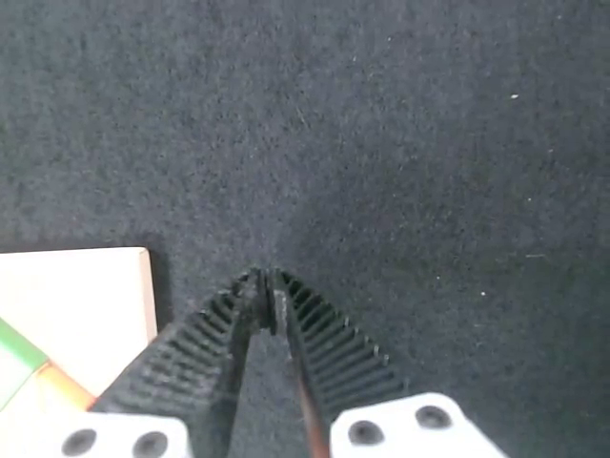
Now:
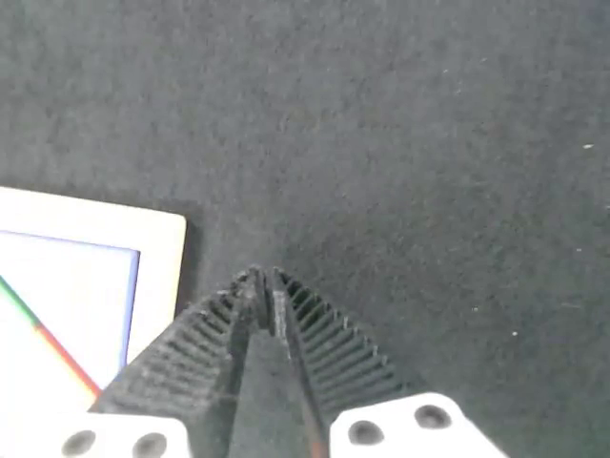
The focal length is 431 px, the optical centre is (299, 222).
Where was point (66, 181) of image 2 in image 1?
[38, 237]
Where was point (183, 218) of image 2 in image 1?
[144, 248]
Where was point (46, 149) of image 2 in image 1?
[16, 213]
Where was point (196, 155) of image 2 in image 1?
[145, 189]
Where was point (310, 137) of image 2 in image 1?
[242, 151]
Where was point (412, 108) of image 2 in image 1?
[330, 103]
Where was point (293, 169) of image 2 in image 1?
[233, 183]
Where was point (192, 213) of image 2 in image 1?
[153, 242]
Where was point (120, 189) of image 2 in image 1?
[86, 234]
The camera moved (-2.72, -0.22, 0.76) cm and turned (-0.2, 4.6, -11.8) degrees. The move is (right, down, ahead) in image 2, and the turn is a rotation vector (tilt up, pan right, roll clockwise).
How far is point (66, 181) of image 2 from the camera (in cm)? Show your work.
In image 1: (38, 237)
Lens distortion: small
Corrected for the turn = (38, 237) rotated by (0.2, -4.6, 11.8) degrees = (-9, 176)
Parallax in x = -9 - 66 = -75 px
Pixels from centre = -9 - 299 = -308 px
Depth = (focal length * move right - pixels from centre * move ahead) / parallax = (431 * (-2.72) - (-308) * 0.76) / (-75) = (-1172.32 - (-234.08)) / (-75) = -938.24 / (-75) = 12.5 cm
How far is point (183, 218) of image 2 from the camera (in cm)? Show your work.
In image 1: (144, 248)
Lens distortion: small
Corrected for the turn = (144, 248) rotated by (0.2, -4.6, 11.8) degrees = (102, 210)
Parallax in x = 102 - 183 = -81 px
Pixels from centre = 102 - 299 = -197 px
Depth = (focal length * move right - pixels from centre * move ahead) / parallax = (431 * (-2.72) - (-197) * 0.76) / (-81) = (-1172.32 - (-149.72)) / (-81) = -1022.6 / (-81) = 12.6 cm
